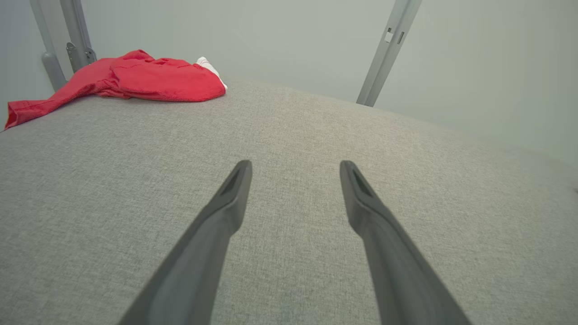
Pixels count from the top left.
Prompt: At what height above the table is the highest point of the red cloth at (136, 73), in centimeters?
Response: 2.5 cm

